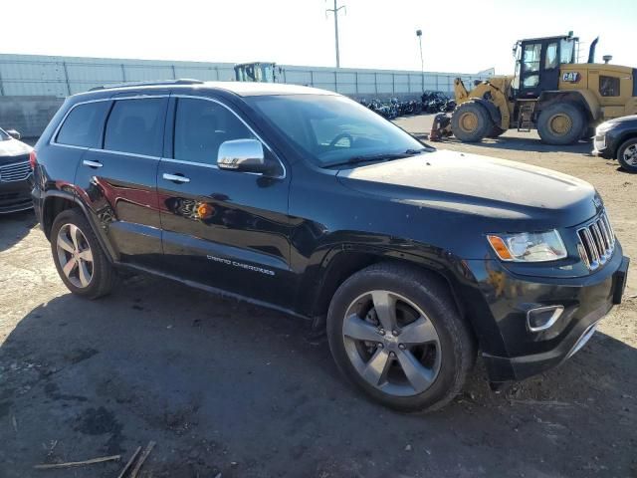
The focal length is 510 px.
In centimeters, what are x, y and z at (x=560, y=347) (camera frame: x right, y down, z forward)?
(123, 55, 258)

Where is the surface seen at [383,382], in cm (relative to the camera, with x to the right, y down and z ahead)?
(38, 83, 293)

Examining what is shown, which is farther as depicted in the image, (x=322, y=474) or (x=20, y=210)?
(x=20, y=210)

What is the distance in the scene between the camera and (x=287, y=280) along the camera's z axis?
10.4 ft

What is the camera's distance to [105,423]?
9.48 feet

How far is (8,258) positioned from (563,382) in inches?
232

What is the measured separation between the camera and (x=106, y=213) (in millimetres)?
4152

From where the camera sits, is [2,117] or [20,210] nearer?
[20,210]

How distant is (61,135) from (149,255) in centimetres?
167

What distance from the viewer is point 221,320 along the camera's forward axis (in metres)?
4.18

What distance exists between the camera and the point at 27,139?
68.7ft

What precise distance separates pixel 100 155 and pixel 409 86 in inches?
2009

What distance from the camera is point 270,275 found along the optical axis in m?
3.22

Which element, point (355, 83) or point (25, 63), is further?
point (355, 83)

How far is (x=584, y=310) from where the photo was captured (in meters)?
2.56

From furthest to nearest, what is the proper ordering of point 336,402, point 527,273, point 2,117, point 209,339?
point 2,117 > point 209,339 > point 336,402 > point 527,273

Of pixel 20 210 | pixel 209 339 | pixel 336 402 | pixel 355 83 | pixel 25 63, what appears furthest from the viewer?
pixel 355 83

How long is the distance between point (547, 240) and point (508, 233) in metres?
0.22

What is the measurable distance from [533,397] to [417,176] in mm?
1469

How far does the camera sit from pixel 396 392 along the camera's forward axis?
9.41ft

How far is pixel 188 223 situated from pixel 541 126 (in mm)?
14563

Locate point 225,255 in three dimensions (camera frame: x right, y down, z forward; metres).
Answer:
(-0.63, 0.11, 3.41)

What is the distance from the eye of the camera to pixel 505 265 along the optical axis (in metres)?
2.44
